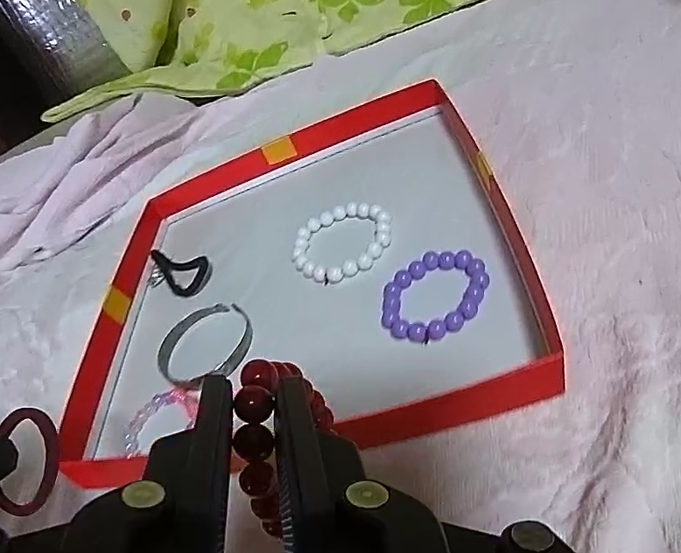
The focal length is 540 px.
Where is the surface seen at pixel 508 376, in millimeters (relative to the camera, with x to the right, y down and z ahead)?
(66, 39, 199)

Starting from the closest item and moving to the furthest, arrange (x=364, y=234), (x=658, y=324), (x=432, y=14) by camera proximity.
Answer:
1. (x=658, y=324)
2. (x=364, y=234)
3. (x=432, y=14)

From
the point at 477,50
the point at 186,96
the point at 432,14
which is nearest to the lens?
the point at 477,50

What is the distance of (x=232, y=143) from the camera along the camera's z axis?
21.41 inches

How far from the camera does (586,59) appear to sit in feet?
1.254

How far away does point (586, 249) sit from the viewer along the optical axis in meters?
0.264

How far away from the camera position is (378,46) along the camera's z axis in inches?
22.32

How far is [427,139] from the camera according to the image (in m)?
0.378

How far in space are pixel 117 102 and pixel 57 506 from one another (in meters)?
0.508

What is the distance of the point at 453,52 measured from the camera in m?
0.479

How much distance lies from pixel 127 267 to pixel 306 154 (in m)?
0.166

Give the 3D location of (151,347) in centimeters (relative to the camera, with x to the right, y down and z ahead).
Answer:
(-12.3, 4.8, 33.7)

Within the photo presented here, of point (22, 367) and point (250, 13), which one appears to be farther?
point (250, 13)

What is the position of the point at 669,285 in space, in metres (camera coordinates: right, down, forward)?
(0.161, 0.006, 0.227)

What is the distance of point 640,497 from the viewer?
0.539ft

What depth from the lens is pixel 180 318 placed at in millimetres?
347

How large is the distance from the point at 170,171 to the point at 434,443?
0.457 metres

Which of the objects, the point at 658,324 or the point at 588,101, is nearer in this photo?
the point at 658,324

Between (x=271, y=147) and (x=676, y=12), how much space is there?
0.396 m

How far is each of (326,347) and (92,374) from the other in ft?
0.506

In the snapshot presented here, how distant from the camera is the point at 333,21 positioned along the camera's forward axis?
66.1cm

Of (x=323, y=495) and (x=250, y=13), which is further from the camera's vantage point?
(x=250, y=13)

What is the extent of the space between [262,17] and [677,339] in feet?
2.275
